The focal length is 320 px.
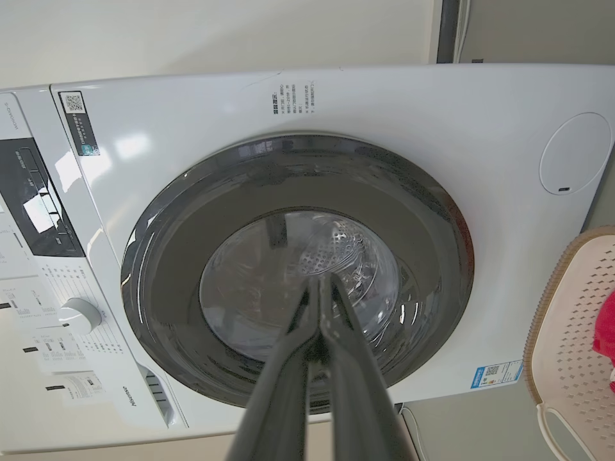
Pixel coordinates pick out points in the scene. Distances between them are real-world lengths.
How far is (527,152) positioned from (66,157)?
540mm

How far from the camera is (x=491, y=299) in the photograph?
1.610 feet

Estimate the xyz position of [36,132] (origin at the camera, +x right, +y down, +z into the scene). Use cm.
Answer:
(-30.1, -10.9, 34.5)

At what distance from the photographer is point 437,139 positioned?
13.97 inches

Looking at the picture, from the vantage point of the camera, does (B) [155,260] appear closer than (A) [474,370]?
Yes

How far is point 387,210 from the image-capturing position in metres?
0.358

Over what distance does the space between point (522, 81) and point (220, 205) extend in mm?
352

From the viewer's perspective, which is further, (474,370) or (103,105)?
(474,370)

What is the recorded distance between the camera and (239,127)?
1.140ft

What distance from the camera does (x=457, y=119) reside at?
34.4cm

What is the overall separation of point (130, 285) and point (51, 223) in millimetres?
134

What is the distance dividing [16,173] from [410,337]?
580 millimetres

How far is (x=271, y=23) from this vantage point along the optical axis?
0.588 metres

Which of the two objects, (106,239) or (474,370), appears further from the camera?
(474,370)

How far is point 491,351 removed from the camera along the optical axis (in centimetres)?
56.7

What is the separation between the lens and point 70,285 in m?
0.458

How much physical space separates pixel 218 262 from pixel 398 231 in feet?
0.778

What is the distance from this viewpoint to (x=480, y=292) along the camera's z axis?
48.0 cm

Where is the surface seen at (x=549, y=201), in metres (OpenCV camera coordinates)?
(0.322, -0.039, 0.400)

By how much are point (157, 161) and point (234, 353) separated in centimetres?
32.2

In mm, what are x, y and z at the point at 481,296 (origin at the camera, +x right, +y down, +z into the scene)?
(274, 104, 485)
